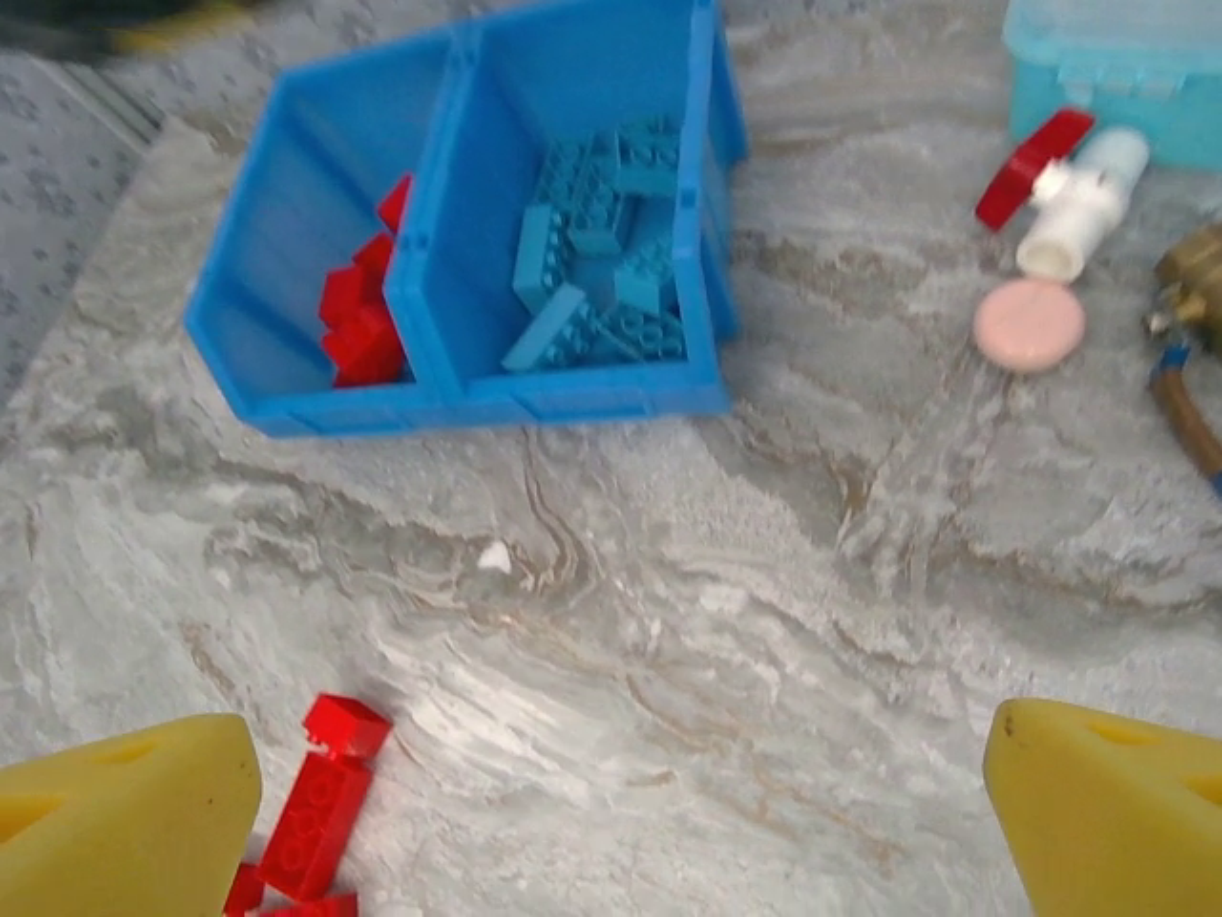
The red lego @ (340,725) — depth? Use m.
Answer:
0.382 metres
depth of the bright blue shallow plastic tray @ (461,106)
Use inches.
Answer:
16.7 inches
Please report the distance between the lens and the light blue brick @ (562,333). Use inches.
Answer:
17.1 inches
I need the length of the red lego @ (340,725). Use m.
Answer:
0.041 metres
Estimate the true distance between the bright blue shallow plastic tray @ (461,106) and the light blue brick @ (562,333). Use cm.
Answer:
14.1 centimetres
